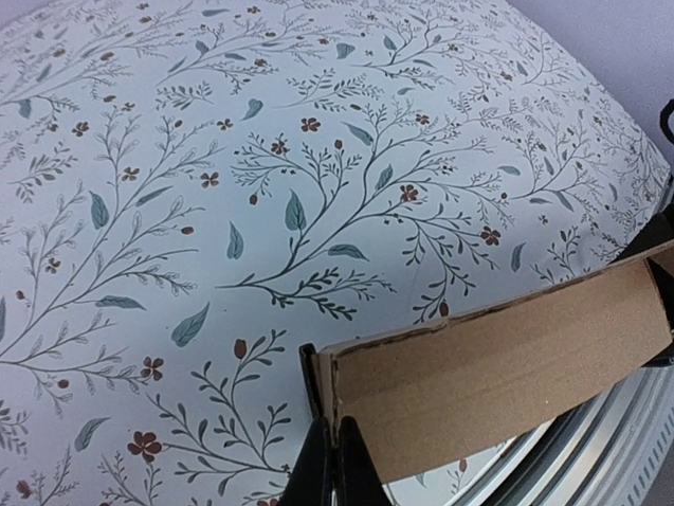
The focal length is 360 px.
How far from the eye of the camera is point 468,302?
0.783 feet

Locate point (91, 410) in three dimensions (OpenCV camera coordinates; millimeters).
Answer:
(-143, 93, 164)

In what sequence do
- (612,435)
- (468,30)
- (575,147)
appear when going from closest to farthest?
(612,435)
(575,147)
(468,30)

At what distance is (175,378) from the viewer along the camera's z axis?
0.184 m

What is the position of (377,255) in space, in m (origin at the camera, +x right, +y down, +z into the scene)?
(0.027, 0.002, 0.240)

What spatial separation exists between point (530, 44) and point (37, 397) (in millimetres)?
704

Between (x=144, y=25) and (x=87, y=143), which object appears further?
(x=144, y=25)

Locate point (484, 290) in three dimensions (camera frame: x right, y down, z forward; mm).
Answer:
(106, 27, 245)

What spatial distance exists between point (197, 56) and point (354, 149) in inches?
7.25

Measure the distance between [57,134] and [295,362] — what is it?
0.889ft

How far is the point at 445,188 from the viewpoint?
0.276 metres

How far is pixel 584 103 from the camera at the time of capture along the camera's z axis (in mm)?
407

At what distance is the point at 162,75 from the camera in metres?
0.276

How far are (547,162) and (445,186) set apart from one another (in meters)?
0.144

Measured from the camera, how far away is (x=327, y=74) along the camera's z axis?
1.013 feet

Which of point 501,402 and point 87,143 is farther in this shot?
point 87,143

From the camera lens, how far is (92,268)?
0.198 metres

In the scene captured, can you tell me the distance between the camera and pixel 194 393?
7.20 inches

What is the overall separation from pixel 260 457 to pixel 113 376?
9.8 cm

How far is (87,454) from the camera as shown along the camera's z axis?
0.152m

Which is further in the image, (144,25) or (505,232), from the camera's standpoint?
(144,25)

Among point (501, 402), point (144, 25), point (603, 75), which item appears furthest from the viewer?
point (603, 75)

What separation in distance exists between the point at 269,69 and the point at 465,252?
0.235 m
